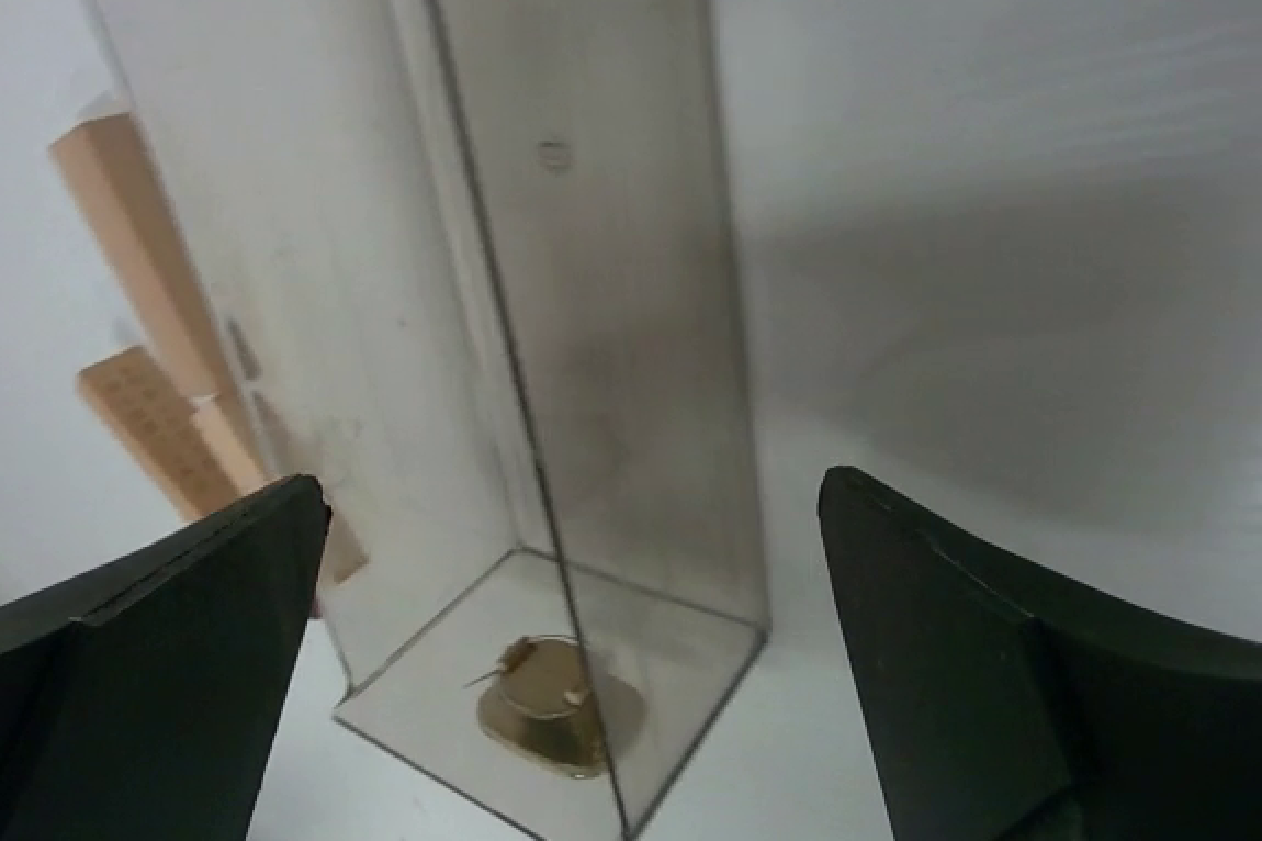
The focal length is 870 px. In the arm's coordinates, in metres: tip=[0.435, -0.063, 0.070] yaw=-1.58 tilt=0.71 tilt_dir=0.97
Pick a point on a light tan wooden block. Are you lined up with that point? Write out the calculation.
Light tan wooden block: pixel (102, 157)
Spot straight below the gripper: (699, 386)
Offset right in the image ≈ -0.205 m
Offset up in the image ≈ 0.023 m
Image right, in the arm's axes = (cos(yaw), sin(yaw)) = (cos(-1.58), sin(-1.58)) = (-0.009, -1.000)
Image up, in the arm's axes = (-sin(yaw), cos(yaw)) = (1.000, -0.009)
Move = offset right · image right + offset up · image up = -0.205 · (-0.009, -1.000) + 0.023 · (1.000, -0.009) = (0.025, 0.205) m
Target = tip + move = (0.435, -0.063) + (0.025, 0.205) = (0.460, 0.142) m
Length of the move = √(0.025² + 0.205²) = 0.207 m
Lined up (within 0.02 m)? 0.207 ≥ 0.02, so no
